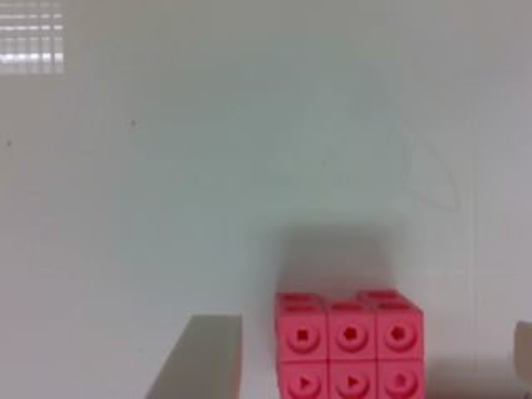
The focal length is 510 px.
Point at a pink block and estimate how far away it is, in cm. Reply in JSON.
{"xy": [349, 320], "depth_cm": 21.1}
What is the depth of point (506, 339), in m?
0.247
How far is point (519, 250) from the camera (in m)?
0.245
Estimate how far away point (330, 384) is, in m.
0.212
